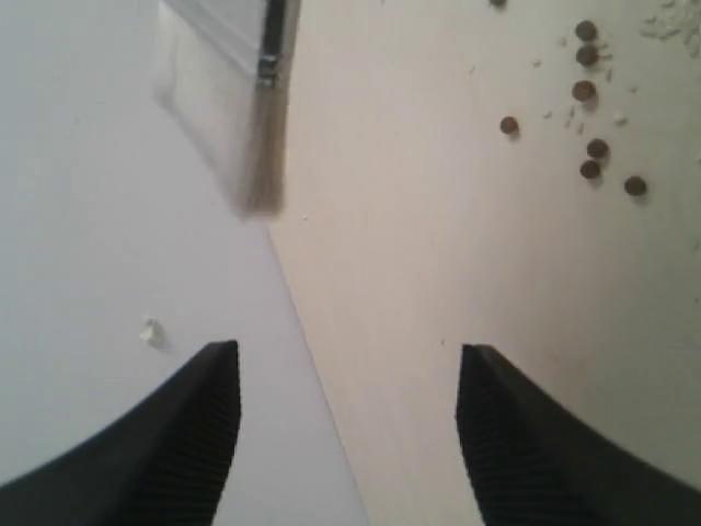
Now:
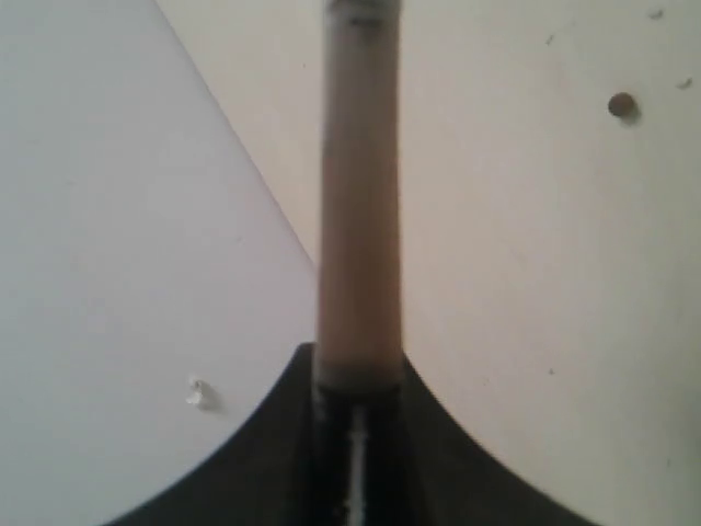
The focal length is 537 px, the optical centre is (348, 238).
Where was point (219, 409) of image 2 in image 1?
[165, 348]
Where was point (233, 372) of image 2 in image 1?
[184, 319]
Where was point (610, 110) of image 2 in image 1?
[501, 128]
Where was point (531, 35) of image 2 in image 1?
[457, 66]
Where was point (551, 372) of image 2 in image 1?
[446, 343]
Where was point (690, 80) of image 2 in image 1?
[551, 113]
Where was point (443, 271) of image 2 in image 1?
[376, 252]
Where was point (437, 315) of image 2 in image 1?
[367, 292]
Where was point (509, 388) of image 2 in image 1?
[415, 359]
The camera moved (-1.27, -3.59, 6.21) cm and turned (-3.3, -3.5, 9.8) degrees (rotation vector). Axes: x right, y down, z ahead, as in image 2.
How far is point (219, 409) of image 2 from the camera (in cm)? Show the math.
In image 1: (165, 348)
Lens distortion: small
Without the rotation = (165, 348) rotated by (3.3, 3.5, -9.8) degrees = (221, 340)
Shift in y = 340 - 409 = -69 px
Pixels from centre = 340 - 238 = 102 px
Depth = (focal length * move down - pixels from centre * move ahead) / shift = (537 * (-3.59) - 102 * 6.21) / (-69) = (-1927.83 - 633.42) / (-69) = -2561.25 / (-69) = 37.1 cm
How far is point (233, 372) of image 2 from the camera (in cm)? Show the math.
In image 1: (184, 319)
Lens distortion: small
Without the rotation = (184, 319) rotated by (3.3, 3.5, -9.8) degrees = (233, 310)
Shift in y = 310 - 372 = -62 px
Pixels from centre = 310 - 238 = 72 px
Depth = (focal length * move down - pixels from centre * move ahead) / shift = (537 * (-3.59) - 72 * 6.21) / (-62) = (-1927.83 - 447.12) / (-62) = -2374.95 / (-62) = 38.3 cm
